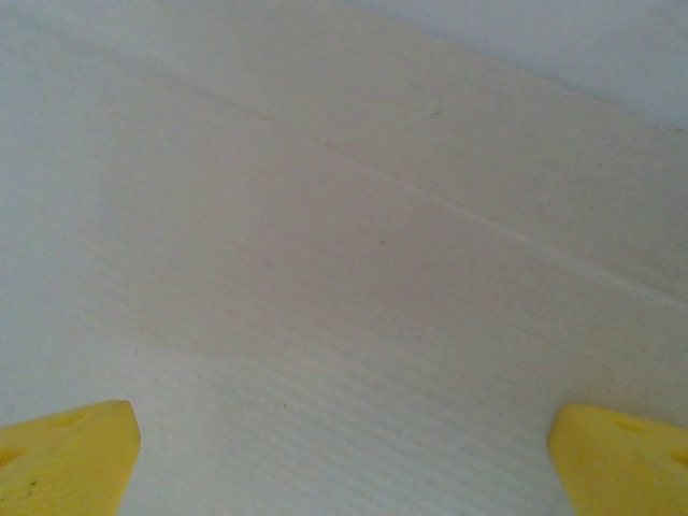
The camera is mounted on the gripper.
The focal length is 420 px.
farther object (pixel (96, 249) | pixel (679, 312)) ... pixel (96, 249)
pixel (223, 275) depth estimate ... 10.9 cm
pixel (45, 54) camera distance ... 11.0 cm
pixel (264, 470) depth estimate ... 11.6 cm
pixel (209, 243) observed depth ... 10.8 cm
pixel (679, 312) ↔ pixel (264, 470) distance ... 10.6 cm
